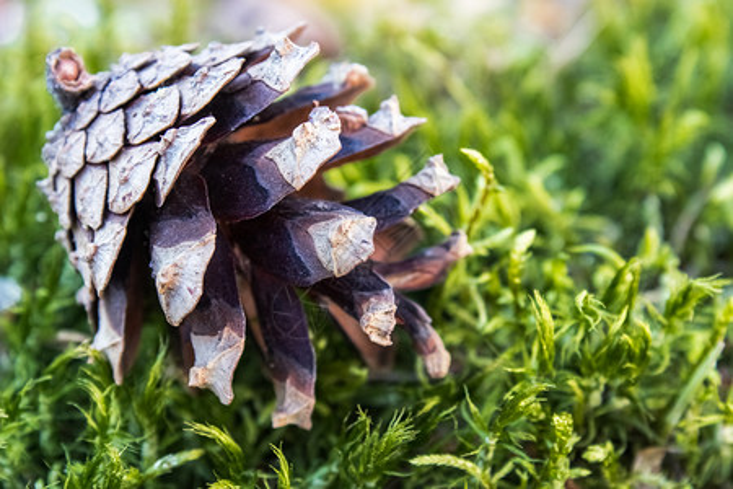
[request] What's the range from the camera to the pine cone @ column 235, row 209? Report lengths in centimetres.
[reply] Relative to the camera, the pine cone @ column 235, row 209 sits at a depth of 10.6 cm.
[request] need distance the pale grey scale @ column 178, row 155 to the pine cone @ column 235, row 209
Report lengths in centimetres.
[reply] The 3D distance between the pale grey scale @ column 178, row 155 and the pine cone @ column 235, row 209 comes to 0.8 cm.
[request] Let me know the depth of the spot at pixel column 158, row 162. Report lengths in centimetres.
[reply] Measured from the camera, the spot at pixel column 158, row 162 is 10.3 cm away.
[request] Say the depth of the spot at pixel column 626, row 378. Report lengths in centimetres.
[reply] Judging by eye, the spot at pixel column 626, row 378 is 11.4 cm from the camera.
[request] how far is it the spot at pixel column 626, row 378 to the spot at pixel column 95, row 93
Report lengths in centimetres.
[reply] The Euclidean distance from the spot at pixel column 626, row 378 to the spot at pixel column 95, row 93 measures 6.1 cm.
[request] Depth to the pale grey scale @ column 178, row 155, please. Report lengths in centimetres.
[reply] The depth at the pale grey scale @ column 178, row 155 is 10.1 cm.
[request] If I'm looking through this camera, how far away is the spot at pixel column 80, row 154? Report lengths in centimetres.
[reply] Looking through the camera, the spot at pixel column 80, row 154 is about 10.9 cm away.
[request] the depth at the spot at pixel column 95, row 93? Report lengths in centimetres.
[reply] In camera coordinates, the spot at pixel column 95, row 93 has a depth of 11.2 cm.
